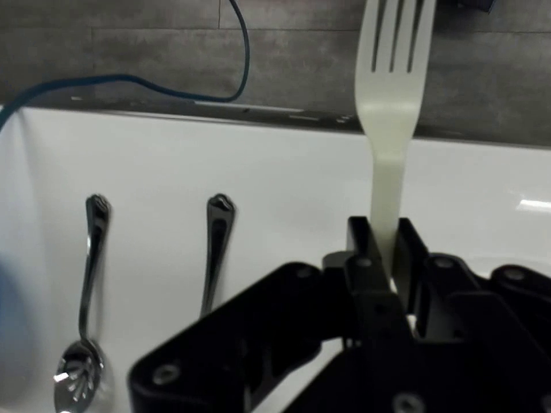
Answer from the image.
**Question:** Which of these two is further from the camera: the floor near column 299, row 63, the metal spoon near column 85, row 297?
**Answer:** Probably the floor.

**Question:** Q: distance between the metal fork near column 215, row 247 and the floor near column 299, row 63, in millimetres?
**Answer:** ~954mm

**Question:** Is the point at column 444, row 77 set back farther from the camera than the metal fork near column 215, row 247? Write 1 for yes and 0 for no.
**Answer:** 1

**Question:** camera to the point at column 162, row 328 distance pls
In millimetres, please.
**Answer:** 378mm from the camera.

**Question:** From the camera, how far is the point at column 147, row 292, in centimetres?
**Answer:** Approximately 37.7cm.

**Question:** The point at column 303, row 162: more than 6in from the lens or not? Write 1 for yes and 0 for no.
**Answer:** 1

